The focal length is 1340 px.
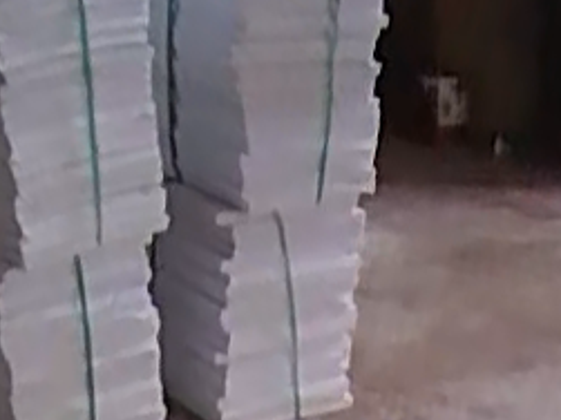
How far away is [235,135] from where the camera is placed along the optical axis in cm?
133.4

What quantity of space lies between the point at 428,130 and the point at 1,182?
165.4 centimetres

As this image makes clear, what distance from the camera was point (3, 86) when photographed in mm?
1130

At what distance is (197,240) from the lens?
4.594ft

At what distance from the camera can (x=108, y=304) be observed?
124.2cm

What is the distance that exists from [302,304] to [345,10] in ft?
1.001

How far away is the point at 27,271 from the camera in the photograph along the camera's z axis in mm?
1180

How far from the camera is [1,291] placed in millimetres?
1174

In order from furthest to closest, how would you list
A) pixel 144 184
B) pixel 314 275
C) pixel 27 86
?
pixel 314 275
pixel 144 184
pixel 27 86

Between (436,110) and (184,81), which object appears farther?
(436,110)

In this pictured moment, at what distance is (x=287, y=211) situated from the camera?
4.434ft

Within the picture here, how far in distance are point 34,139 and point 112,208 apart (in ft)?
0.364

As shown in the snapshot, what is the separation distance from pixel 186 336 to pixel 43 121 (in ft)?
1.131

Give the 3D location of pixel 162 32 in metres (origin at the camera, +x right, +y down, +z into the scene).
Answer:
(-0.126, -0.189, 1.432)

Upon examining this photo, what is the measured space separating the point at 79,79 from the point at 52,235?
0.141 m

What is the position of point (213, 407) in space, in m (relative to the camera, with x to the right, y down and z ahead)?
(-0.069, 0.204, 1.373)

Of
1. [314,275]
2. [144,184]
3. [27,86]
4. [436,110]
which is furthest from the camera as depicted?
[436,110]

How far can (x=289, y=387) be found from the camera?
1.347 m

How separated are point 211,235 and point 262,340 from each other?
0.122 metres

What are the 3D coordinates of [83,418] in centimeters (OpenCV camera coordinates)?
(-18.6, 19.7, 125.6)

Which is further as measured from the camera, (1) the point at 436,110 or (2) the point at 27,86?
(1) the point at 436,110

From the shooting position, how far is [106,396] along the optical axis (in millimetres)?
1267

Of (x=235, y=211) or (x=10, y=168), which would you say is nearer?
(x=10, y=168)
